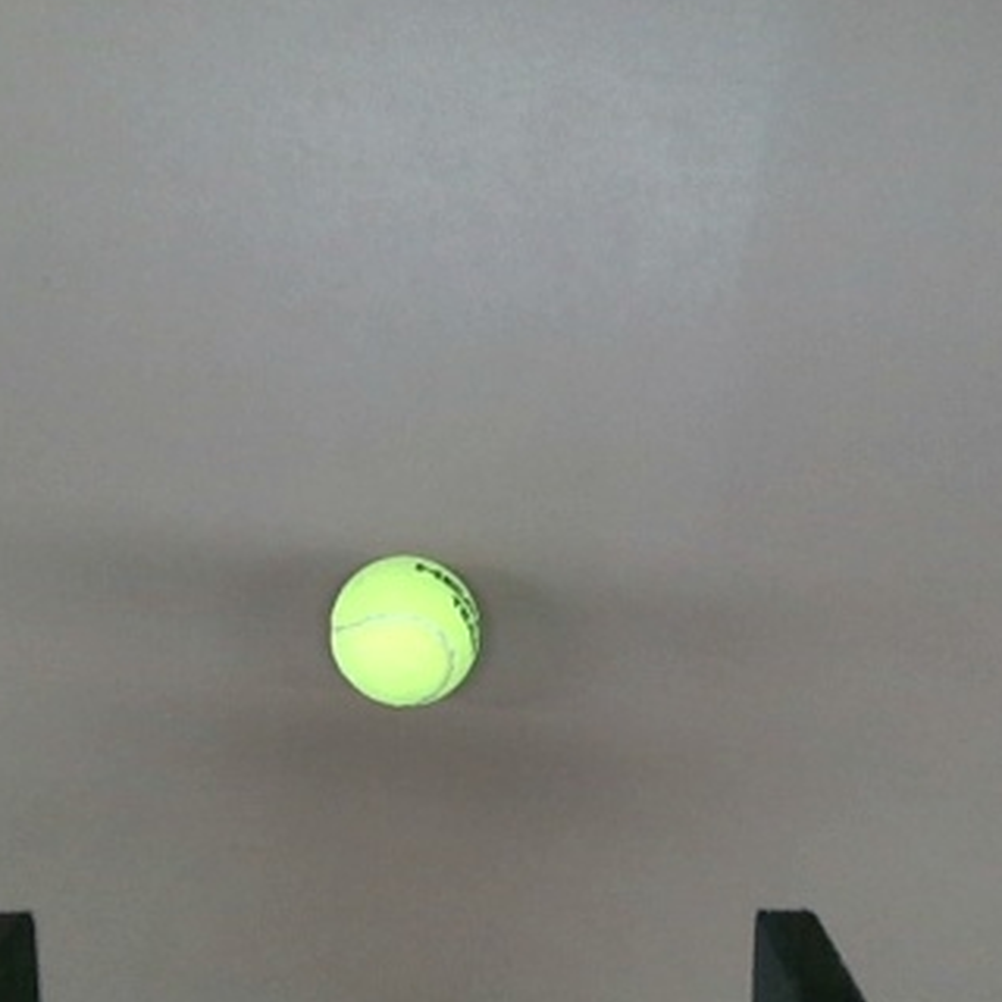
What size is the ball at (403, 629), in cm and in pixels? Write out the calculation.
True size ≈ 6.6 cm
Endpoints: (403, 555), (403, 706)
Apparent size = 706 - 555 = 151 px
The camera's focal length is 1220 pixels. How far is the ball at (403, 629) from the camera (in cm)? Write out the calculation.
Depth = focal length × true size / apparent size = 1220 × 6.6 / 151 = 53.3 cm
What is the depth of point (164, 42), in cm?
52.9
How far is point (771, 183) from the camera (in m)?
0.54
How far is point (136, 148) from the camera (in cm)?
53.7
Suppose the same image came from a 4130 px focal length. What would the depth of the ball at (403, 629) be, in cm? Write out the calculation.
Depth = focal length × true size / apparent size = 4130 × 6.6 / 151 = 180.5 cm
